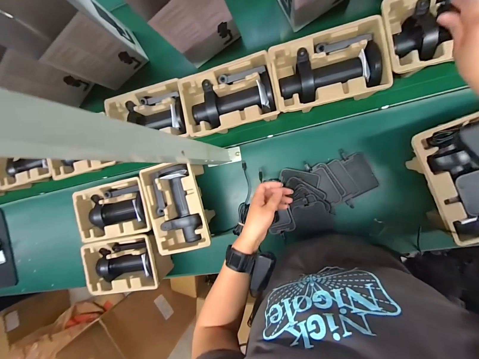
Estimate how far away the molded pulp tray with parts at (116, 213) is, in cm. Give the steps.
Opposite edges: (76, 220), (146, 204)
Actual size ≈ 20.5 cm
Size in the image = √((146 - 76)² + (220 - 204)²) = 72 px
Focal length ≈ 230 px
Depth = focal length · actual size / size in the image = 230 · 20.5 / 72 = 65.5 cm
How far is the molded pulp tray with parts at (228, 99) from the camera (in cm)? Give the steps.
Opposite edges: (182, 107), (271, 83)
Actual size ≈ 22.1 cm
Size in the image = √((271 - 182)² + (107 - 83)²) = 92 px
Depth = focal length · actual size / size in the image = 230 · 22.1 / 92 = 55.2 cm
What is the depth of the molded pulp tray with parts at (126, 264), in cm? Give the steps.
Opposite edges: (84, 273), (171, 258)
Actual size ≈ 24.7 cm
Size in the image = √((171 - 84)² + (273 - 258)²) = 88 px
Depth = focal length · actual size / size in the image = 230 · 24.7 / 88 = 64.6 cm
